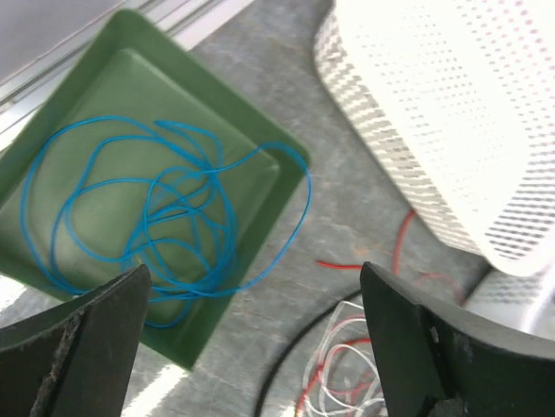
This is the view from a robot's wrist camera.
How far forward, along the gripper's axis, is the white basket at 443,84 from the tips of the jaws? Use a full sentence.
The along-axis distance from the fingertips to the white basket at 443,84 works out to 32.1 centimeters.
How far is the green tray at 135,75 from me, looking through this camera? Use a full sentence.
From the viewpoint of this photo, the green tray is 30.6 centimeters away.
So is the green tray left of the fingers, or right of them? Use a full sentence.
To center on the green tray, the arm must translate left.
am i left of the white basket at 443,84
yes
